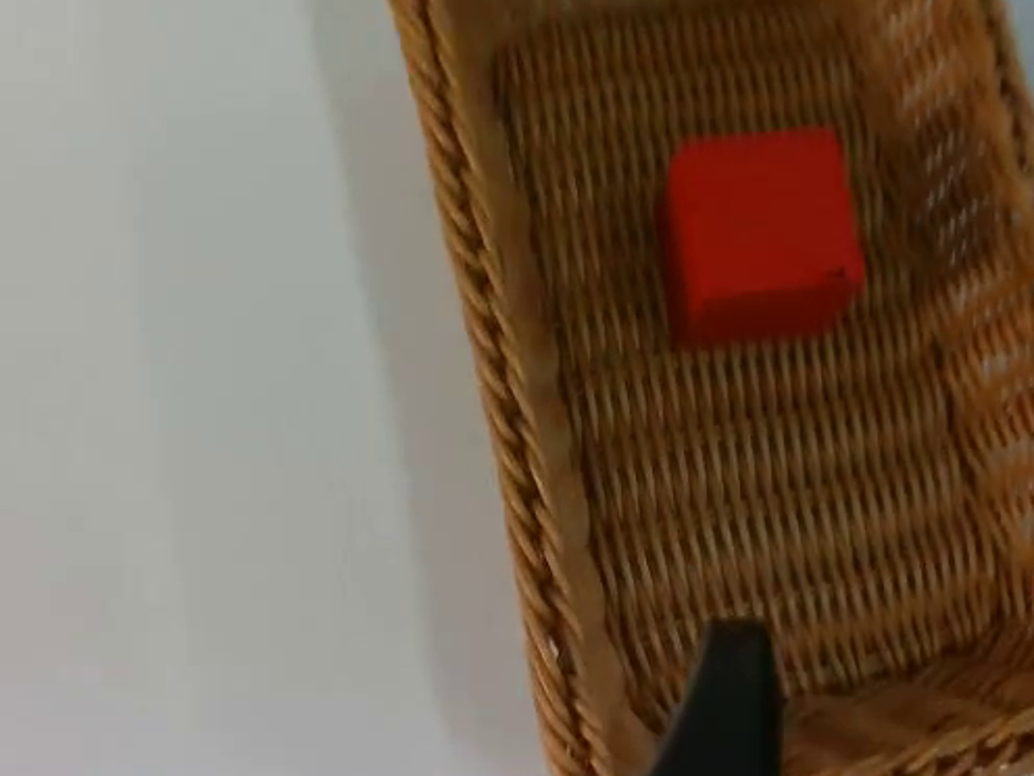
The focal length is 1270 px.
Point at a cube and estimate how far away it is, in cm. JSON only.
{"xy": [761, 234], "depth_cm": 37.1}
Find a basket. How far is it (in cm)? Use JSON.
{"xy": [459, 249], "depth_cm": 35.8}
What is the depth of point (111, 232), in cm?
41.3
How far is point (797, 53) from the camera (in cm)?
45.5
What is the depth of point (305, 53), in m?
0.441
